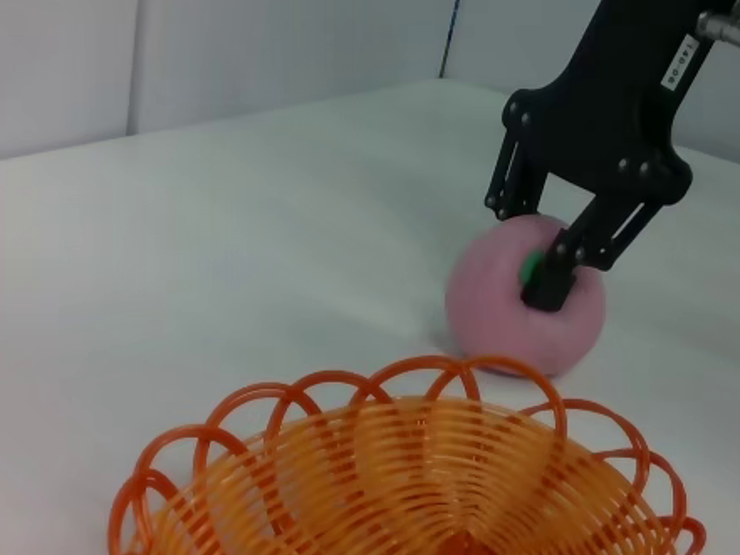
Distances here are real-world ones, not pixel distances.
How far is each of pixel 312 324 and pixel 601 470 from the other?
154 millimetres

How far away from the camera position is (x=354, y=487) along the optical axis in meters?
0.30

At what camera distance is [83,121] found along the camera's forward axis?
1.852 feet

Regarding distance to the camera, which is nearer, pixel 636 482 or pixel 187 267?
pixel 636 482

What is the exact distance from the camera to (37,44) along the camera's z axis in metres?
0.52

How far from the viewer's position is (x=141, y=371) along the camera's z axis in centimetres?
37.1

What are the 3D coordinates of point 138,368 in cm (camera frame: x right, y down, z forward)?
(-8.4, 3.3, 37.3)

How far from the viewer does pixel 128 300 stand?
1.369 ft

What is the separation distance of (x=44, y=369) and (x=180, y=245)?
0.13 meters

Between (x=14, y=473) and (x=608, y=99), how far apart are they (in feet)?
0.78

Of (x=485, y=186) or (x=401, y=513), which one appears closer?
(x=401, y=513)

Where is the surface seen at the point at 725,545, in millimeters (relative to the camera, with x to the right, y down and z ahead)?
(116, 88, 337)

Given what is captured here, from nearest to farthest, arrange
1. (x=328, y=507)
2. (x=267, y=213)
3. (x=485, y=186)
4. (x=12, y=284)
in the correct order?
(x=328, y=507), (x=12, y=284), (x=267, y=213), (x=485, y=186)

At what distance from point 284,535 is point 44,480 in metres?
0.08

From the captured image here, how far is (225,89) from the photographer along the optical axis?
0.65 m

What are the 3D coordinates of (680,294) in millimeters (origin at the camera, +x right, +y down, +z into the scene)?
(161, 9, 532)

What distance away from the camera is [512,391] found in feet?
1.33

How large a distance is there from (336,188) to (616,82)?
0.24 metres

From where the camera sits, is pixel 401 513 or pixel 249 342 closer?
pixel 401 513

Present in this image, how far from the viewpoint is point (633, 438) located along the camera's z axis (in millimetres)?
321

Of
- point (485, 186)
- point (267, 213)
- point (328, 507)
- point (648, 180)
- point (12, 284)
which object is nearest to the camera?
point (328, 507)

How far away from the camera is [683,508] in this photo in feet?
0.95

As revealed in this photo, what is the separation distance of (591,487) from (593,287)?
116mm
